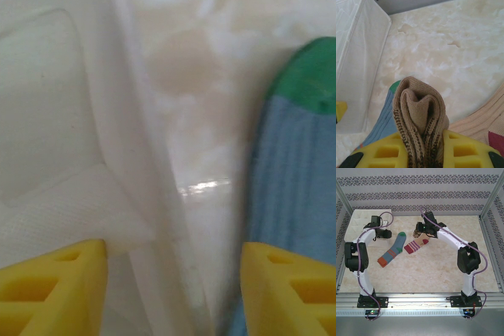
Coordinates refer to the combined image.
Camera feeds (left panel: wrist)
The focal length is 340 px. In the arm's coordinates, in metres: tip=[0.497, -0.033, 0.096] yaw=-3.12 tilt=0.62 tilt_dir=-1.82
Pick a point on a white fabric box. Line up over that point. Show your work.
White fabric box: at (17, 99)
Spot straight below the gripper: (146, 224)
Offset right in the picture ≈ -0.065 m
Offset up in the picture ≈ 0.061 m
Picture right, in the arm's axes = (cos(yaw), sin(yaw)) = (cos(-3.12), sin(-3.12)) = (-1.000, -0.022)
Picture up, in the arm's axes = (-sin(yaw), cos(yaw)) = (0.022, -1.000)
Move = offset right × picture right + offset up × picture up = -0.065 × (-1.000, -0.022) + 0.061 × (0.022, -1.000) = (0.066, -0.060) m
Target = tip + move = (0.497, -0.033) + (0.066, -0.060) = (0.563, -0.093) m
Distance to move = √(0.066² + (-0.060)²) = 0.089 m
Lined up before the move (within 0.02 m)? 0.089 ≥ 0.02, so no
